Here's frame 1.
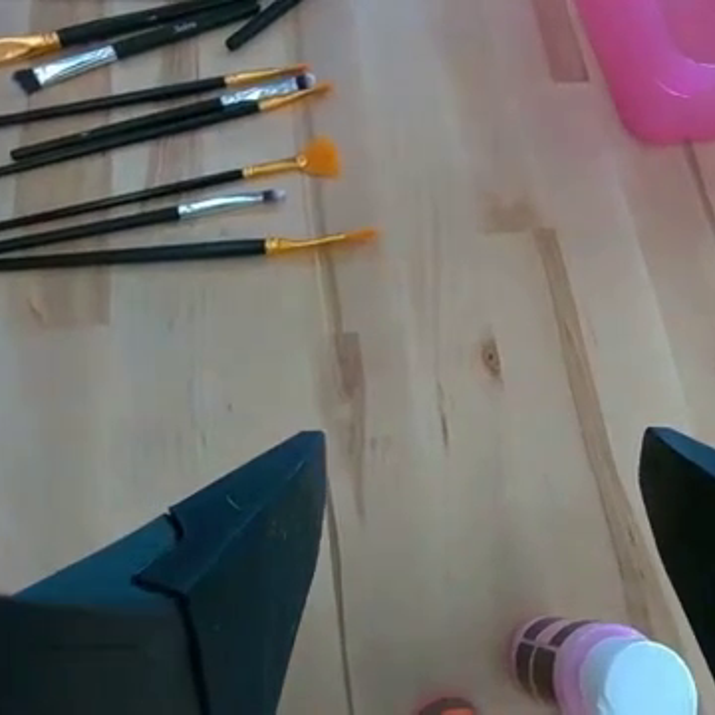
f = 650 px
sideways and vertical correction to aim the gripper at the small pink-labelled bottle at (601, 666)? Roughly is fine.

Right 4cm, down 9cm.

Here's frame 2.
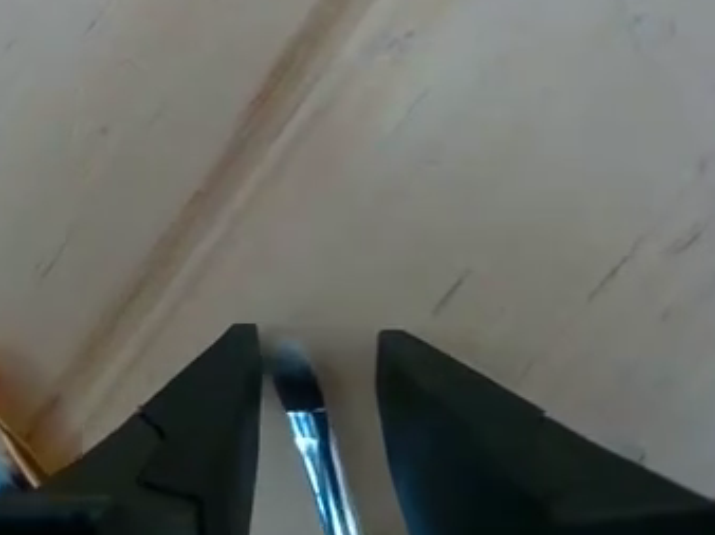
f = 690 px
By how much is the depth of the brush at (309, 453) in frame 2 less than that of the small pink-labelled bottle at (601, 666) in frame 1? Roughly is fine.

7cm.

